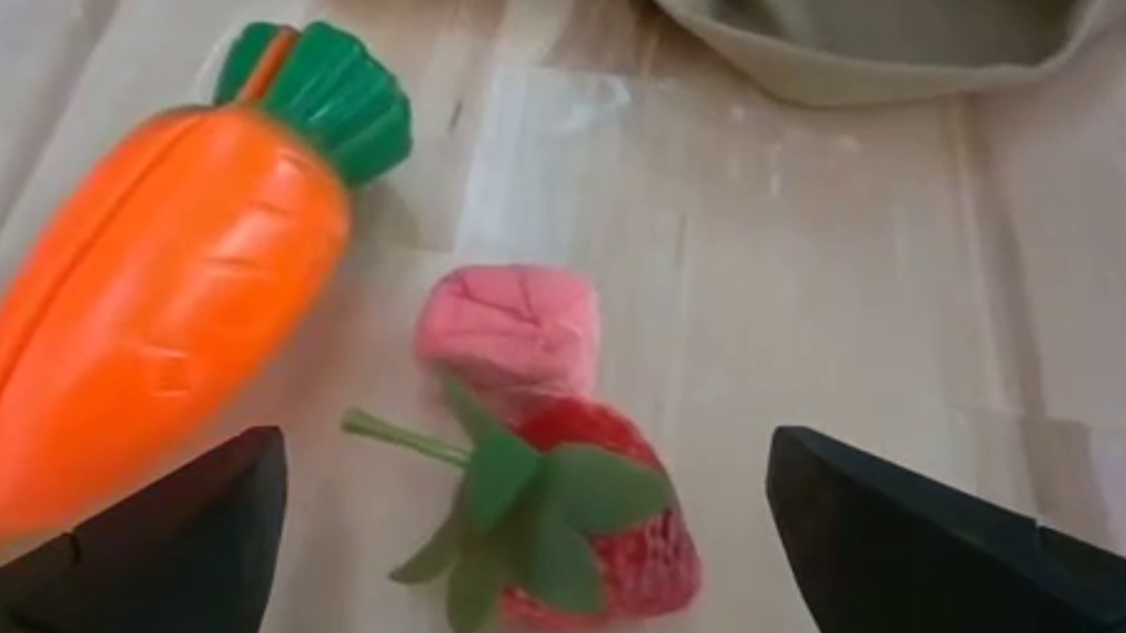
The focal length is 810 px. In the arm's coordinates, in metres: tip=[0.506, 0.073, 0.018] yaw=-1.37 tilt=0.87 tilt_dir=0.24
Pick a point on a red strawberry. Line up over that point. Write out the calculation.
Red strawberry: at (579, 529)
Where the gripper would land: (553, 463)
Gap right in the picture ~ 0.002 m
Gap up in the picture ~ -0.011 m
Picture right, in the arm's axes = (cos(yaw), sin(yaw)) = (cos(-1.37), sin(-1.37)) = (0.199, -0.980)
Picture up, in the arm's axes = (-sin(yaw), cos(yaw)) = (0.980, 0.199)
Move = gap right * picture right + gap up * picture up = 0.002 * (0.199, -0.980) + (-0.011) * (0.980, 0.199) = (-0.010, -0.004) m
New position = tip + move = (0.506, 0.073) + (-0.010, -0.004) = (0.496, 0.069) m
Length of the move = sqrt((-0.010)**2 + (-0.004)**2) = 0.011 m
Lined up before the move (within 0.02 m)? 0.011 < 0.02, so yes
